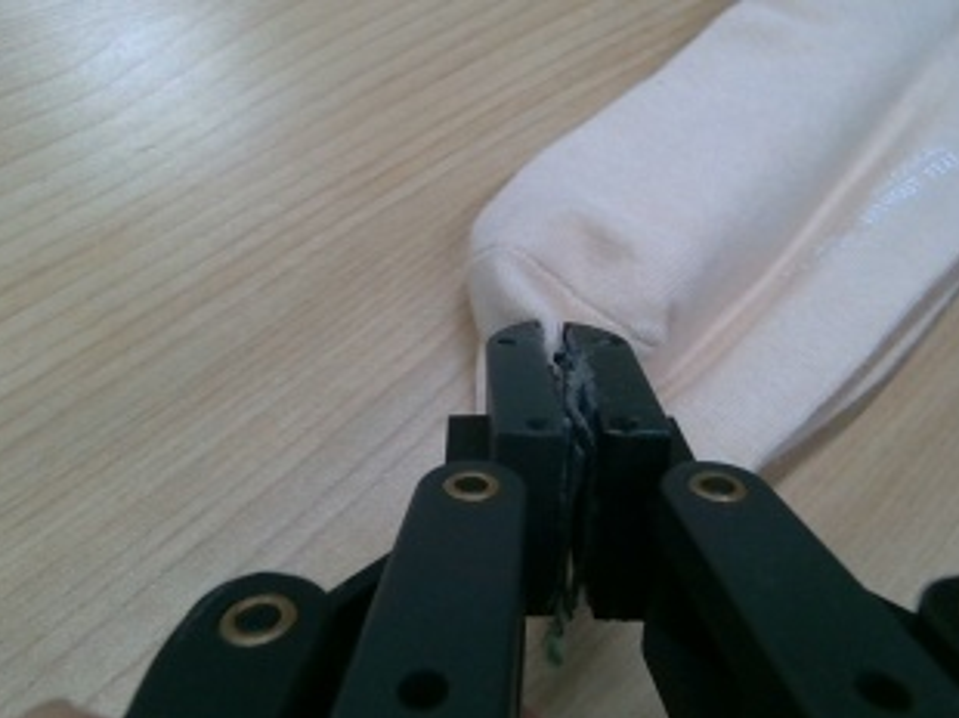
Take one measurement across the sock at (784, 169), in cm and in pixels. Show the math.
Actual span ≈ 7.4 cm
Edge pixels: (676, 56), (929, 319)
Span in pixels = √((929 - 676)² + (319 - 56)²) = 365 px
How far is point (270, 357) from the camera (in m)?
0.12
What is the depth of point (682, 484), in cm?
7.2
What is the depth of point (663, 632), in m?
0.07
